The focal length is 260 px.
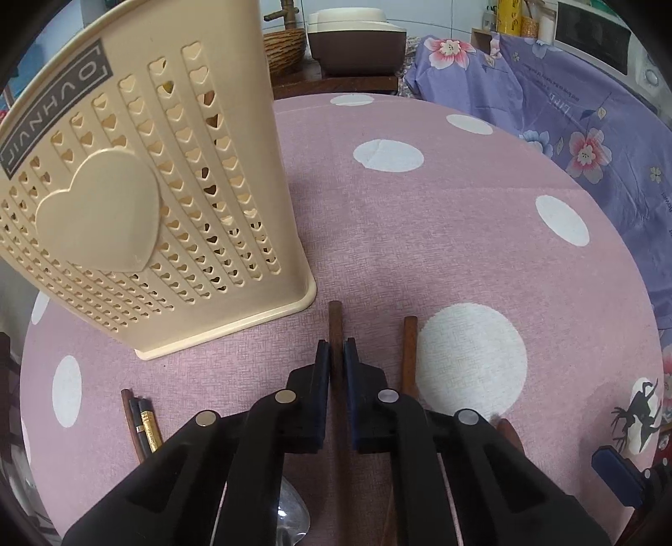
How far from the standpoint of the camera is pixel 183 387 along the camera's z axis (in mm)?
122

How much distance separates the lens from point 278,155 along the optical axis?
0.245 feet

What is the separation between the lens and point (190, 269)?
0.09 metres

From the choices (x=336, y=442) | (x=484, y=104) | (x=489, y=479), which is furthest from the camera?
(x=484, y=104)

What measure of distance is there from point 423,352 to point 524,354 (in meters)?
0.07

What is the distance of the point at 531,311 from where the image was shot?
0.428 ft

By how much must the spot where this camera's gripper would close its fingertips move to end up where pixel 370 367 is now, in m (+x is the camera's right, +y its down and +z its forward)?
(0.014, -0.001, -0.032)

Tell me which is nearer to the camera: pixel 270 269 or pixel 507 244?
pixel 270 269

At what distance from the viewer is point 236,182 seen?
7.0cm

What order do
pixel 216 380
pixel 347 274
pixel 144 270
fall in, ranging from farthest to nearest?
pixel 347 274 > pixel 216 380 > pixel 144 270

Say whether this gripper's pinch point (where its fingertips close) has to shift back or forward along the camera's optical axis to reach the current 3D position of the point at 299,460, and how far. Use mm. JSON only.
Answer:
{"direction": "back", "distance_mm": 30}

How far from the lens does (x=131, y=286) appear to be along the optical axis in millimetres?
85

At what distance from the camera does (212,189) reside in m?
0.07

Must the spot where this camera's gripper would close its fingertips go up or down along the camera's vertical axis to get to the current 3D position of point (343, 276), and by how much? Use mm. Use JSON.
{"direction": "up", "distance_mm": 38}

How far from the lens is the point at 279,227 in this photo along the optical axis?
9.5 cm

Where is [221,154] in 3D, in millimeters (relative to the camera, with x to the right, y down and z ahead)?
(-32, -36, 60)

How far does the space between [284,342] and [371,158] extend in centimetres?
18.9

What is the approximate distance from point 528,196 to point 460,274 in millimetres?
140

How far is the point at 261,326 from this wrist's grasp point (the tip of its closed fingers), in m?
0.04

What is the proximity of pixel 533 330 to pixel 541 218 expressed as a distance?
0.12 m

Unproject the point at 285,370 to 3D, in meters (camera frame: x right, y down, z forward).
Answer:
(-0.027, 0.046, 0.126)

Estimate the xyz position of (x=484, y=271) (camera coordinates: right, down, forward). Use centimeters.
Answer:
(9.7, -0.7, 15.0)

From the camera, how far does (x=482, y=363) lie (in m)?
0.12

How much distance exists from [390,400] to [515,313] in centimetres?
10.9

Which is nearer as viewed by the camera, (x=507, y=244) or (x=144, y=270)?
(x=144, y=270)

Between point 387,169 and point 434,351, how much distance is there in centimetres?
16.6

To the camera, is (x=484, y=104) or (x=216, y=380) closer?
(x=216, y=380)
